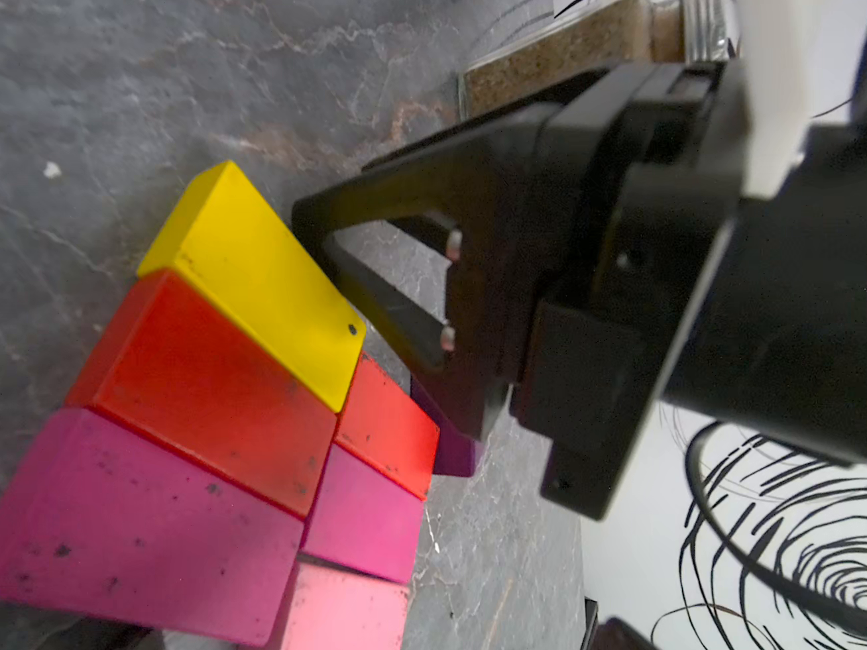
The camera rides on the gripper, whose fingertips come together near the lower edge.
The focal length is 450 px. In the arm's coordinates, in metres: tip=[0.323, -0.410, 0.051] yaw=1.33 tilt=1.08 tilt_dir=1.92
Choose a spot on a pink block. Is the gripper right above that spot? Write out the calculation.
Pink block: at (119, 535)
Spot straight below the gripper: (285, 608)
Gap right in the image ≈ -0.039 m
Gap up in the image ≈ 0.025 m
Image right, in the arm's axes = (cos(yaw), sin(yaw)) = (cos(1.33), sin(1.33)) = (0.238, 0.971)
Image up, in the arm's axes = (-sin(yaw), cos(yaw)) = (-0.971, 0.238)
Move = gap right × image right + gap up × image up = -0.039 × (0.238, 0.971) + 0.025 × (-0.971, 0.238) = (-0.034, -0.032) m
New position = tip + move = (0.323, -0.410) + (-0.034, -0.032) = (0.289, -0.442) m
Length of the move = √((-0.034)² + (-0.032)²) = 0.047 m
Lined up (within 0.02 m)? 0.047 ≥ 0.02, so no
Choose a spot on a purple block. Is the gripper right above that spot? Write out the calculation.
Purple block: at (366, 515)
Spot straight below the gripper: (285, 608)
Gap right in the image ≈ 0.036 m
Gap up in the image ≈ 0.014 m
Image right, in the arm's axes = (cos(yaw), sin(yaw)) = (cos(1.33), sin(1.33)) = (0.238, 0.971)
Image up, in the arm's axes = (-sin(yaw), cos(yaw)) = (-0.971, 0.238)
Move = gap right × image right + gap up × image up = 0.036 × (0.238, 0.971) + 0.014 × (-0.971, 0.238) = (-0.005, 0.038) m
New position = tip + move = (0.323, -0.410) + (-0.005, 0.038) = (0.318, -0.372) m
Length of the move = √((-0.005)² + 0.038²) = 0.038 m
Lined up (within 0.02 m)? 0.038 ≥ 0.02, so no
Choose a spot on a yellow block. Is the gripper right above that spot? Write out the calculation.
Yellow block: at (225, 242)
Spot straight below the gripper: (285, 608)
Gap right in the image ≈ -0.017 m
Gap up in the image ≈ 0.080 m
Image right, in the arm's axes = (cos(yaw), sin(yaw)) = (cos(1.33), sin(1.33)) = (0.238, 0.971)
Image up, in the arm's axes = (-sin(yaw), cos(yaw)) = (-0.971, 0.238)
Move = gap right × image right + gap up × image up = -0.017 × (0.238, 0.971) + 0.080 × (-0.971, 0.238) = (-0.082, 0.003) m
New position = tip + move = (0.323, -0.410) + (-0.082, 0.003) = (0.241, -0.407) m
Length of the move = √((-0.082)² + 0.003²) = 0.082 m
Lined up (within 0.02 m)? 0.082 ≥ 0.02, so no
